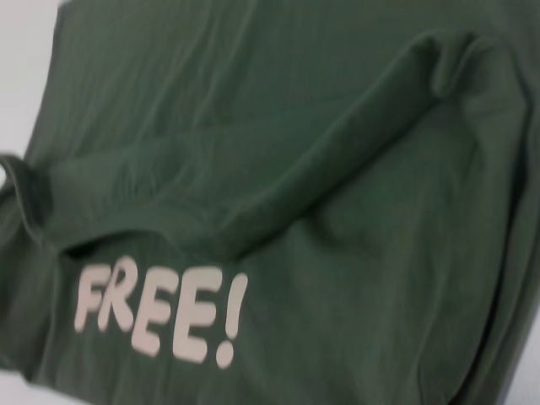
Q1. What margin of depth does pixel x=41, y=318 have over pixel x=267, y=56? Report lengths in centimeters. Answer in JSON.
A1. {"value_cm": 9.0}

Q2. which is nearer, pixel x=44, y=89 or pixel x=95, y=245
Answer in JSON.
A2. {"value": "pixel x=95, y=245"}

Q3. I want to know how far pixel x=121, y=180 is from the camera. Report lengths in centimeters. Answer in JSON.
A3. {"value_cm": 39.2}

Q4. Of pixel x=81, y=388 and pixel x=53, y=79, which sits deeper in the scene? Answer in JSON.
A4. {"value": "pixel x=53, y=79"}

